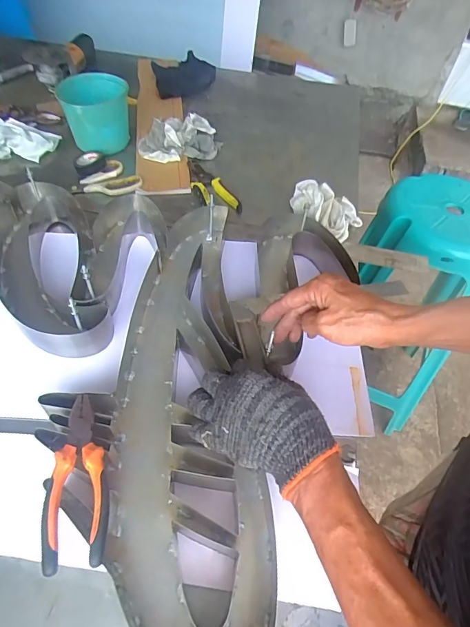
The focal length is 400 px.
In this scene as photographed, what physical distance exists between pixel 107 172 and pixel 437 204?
683 millimetres

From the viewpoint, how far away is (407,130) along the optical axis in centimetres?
222.7

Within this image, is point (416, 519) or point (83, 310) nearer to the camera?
point (416, 519)

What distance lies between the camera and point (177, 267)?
0.62 m

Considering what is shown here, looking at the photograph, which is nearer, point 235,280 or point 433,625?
point 433,625

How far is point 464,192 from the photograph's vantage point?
0.88m

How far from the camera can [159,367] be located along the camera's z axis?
1.675ft

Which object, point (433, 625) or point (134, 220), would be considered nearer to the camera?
point (433, 625)

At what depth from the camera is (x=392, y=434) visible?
1248mm

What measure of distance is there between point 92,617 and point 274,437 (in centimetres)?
23.2

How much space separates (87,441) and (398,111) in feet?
8.64

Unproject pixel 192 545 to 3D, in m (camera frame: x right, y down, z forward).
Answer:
(-0.041, 0.227, 0.389)

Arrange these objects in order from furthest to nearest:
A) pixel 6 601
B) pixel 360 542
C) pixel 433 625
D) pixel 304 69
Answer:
pixel 304 69 → pixel 6 601 → pixel 360 542 → pixel 433 625

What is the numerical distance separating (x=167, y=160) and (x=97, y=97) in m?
0.19

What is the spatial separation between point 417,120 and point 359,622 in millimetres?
2558

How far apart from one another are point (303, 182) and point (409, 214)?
265 millimetres

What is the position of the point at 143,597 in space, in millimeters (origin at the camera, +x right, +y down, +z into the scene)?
(-83, 260, 363)

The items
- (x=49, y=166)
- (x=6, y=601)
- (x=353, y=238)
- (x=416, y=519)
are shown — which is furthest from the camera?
(x=49, y=166)

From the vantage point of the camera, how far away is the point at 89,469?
0.37 m

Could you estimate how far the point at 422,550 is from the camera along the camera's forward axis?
15.05 inches

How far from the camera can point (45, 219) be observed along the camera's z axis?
2.165 feet

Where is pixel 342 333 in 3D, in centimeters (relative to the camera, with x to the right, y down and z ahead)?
(10.5, 1.9, 38.5)

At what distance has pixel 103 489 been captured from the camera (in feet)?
1.19
